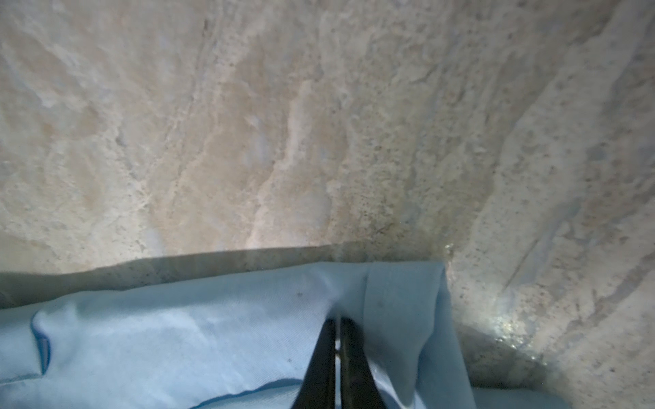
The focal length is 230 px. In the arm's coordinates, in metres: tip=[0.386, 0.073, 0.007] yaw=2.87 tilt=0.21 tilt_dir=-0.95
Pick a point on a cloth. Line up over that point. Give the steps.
Cloth: pixel (205, 343)
Spot straight below the gripper: (334, 326)
Gap right in the image ≈ -0.055 m
Gap up in the image ≈ -0.007 m
Image right, in the arm's axes = (cos(yaw), sin(yaw)) = (cos(2.87), sin(2.87)) = (-0.963, 0.268)
Image up, in the arm's axes = (-sin(yaw), cos(yaw)) = (-0.268, -0.963)
Move = gap right · image right + gap up · image up = -0.055 · (-0.963, 0.268) + (-0.007) · (-0.268, -0.963) = (0.055, -0.008) m
New position = tip + move = (0.386, 0.073) + (0.055, -0.008) = (0.441, 0.065) m
Distance to move = √(0.055² + (-0.008)²) = 0.056 m
Lined up already (within 0.02 m)? 0.056 ≥ 0.02, so no
